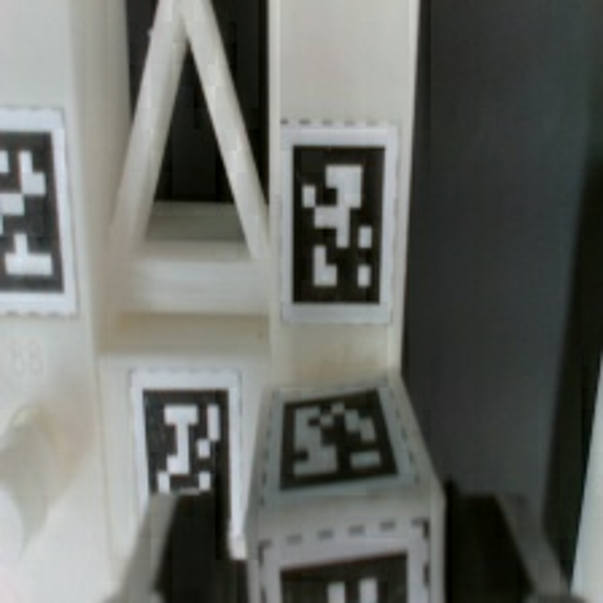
Nearer to camera: the spot at pixel (343, 378), or the spot at pixel (192, 173)? Use a full sentence. Answer: Looking at the spot at pixel (343, 378) and the spot at pixel (192, 173), what sits nearer the lens is the spot at pixel (343, 378).
In this image, is the chair slab near (337, 230) over 200 mm away from the camera? Yes or no? Answer: No.
Report the depth value at the spot at pixel (356, 87). Use a full sentence. Answer: Seen from the camera, the spot at pixel (356, 87) lies at a depth of 93 mm.
Need depth of the spot at pixel (57, 227) from the camera. Use a full sentence. Answer: The z-distance from the camera to the spot at pixel (57, 227) is 99 mm.
Quick check: how far is the spot at pixel (356, 71) from the chair slab near (337, 230)? Use a full sentence. Answer: The Euclidean distance from the spot at pixel (356, 71) to the chair slab near (337, 230) measures 20 mm.
So which is further, the spot at pixel (356, 71) or the spot at pixel (405, 472)? Use a full sentence. Answer: From the camera's viewpoint, the farther of the spot at pixel (356, 71) and the spot at pixel (405, 472) is the spot at pixel (356, 71).
